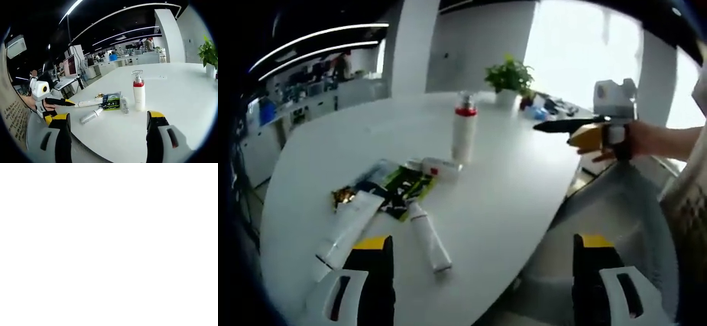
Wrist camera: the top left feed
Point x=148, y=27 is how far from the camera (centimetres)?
302.3 centimetres
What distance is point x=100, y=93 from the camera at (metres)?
0.518 metres
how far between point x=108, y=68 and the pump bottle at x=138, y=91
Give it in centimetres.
281.2 centimetres
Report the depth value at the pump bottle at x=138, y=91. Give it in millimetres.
228 millimetres
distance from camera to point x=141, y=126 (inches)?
7.5 inches
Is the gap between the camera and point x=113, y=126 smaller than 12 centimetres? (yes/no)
No
